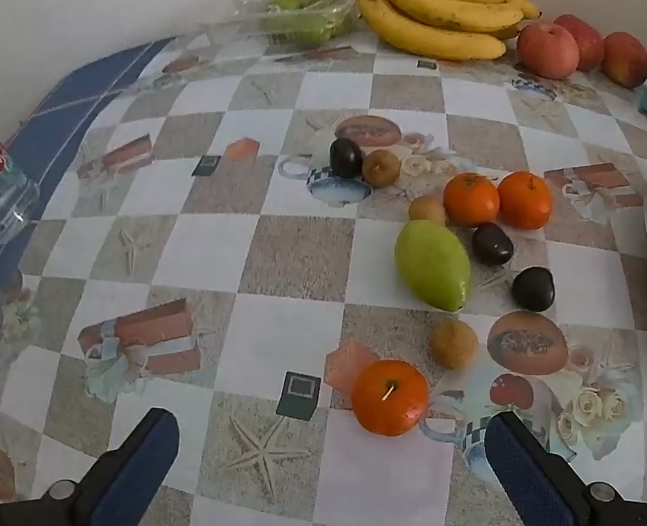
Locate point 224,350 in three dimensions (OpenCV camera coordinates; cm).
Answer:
(-5.8, 5.0, 20.5)

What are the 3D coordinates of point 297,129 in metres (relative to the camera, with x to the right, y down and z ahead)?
(-0.022, -0.113, 0.299)

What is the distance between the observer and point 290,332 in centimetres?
20.6

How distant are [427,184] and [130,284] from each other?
223mm

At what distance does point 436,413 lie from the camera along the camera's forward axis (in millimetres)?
172

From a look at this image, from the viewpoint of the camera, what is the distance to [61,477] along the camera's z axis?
16.9cm

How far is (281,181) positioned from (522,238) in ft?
0.58

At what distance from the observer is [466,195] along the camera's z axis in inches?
8.26

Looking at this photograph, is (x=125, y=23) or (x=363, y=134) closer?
(x=363, y=134)

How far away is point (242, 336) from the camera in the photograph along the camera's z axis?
208mm

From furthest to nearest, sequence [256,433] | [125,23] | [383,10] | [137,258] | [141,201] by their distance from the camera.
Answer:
[125,23] → [383,10] → [141,201] → [137,258] → [256,433]

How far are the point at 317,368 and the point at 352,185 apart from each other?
133 mm

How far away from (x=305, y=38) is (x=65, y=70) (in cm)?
52.5

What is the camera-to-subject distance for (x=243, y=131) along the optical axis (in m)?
0.31

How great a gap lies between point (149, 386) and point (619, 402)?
11.29 inches

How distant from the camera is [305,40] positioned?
371mm

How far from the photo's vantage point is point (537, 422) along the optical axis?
161 mm

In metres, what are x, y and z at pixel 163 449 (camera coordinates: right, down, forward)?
(-0.045, 0.050, 0.086)

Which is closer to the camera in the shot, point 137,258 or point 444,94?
point 137,258

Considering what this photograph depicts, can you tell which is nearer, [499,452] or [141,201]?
[499,452]

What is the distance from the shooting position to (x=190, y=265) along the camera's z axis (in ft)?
0.79

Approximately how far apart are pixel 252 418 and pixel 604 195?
0.31 meters

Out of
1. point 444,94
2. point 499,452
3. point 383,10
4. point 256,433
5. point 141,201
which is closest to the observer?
point 499,452
